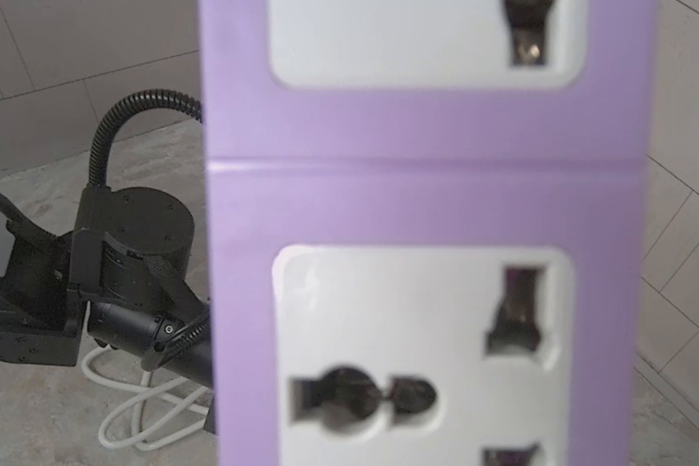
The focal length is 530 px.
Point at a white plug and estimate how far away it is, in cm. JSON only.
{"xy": [420, 337], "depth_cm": 6.4}
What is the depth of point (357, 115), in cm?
6.0
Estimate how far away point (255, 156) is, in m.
0.061
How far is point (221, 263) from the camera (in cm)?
6.3
